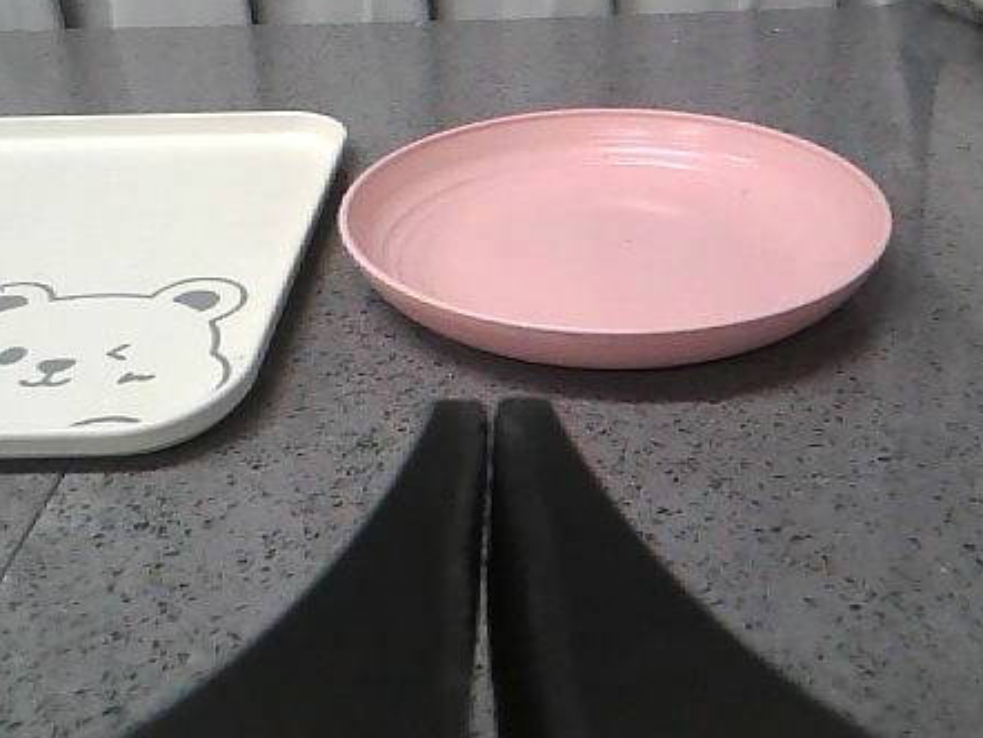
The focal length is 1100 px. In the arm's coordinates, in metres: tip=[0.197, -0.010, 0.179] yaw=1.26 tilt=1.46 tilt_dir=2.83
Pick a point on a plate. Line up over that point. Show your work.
Plate: pixel (566, 238)
Going straight down, the gripper lands: below the image
Gap right in the image ≈ 0.028 m
Gap up in the image ≈ 0.281 m
Image right, in the arm's axes = (cos(yaw), sin(yaw)) = (cos(1.26), sin(1.26)) = (0.306, 0.952)
Image up, in the arm's axes = (-sin(yaw), cos(yaw)) = (-0.952, 0.306)
Move = gap right × image right + gap up × image up = 0.028 × (0.306, 0.952) + 0.281 × (-0.952, 0.306) = (-0.259, 0.113) m
Target = tip + move = (0.197, -0.010) + (-0.259, 0.113) = (-0.062, 0.103) m
Length of the move = √((-0.259)² + 0.113²) = 0.283 m
Lined up to begin with (within 0.02 m)? 0.283 ≥ 0.02, so no
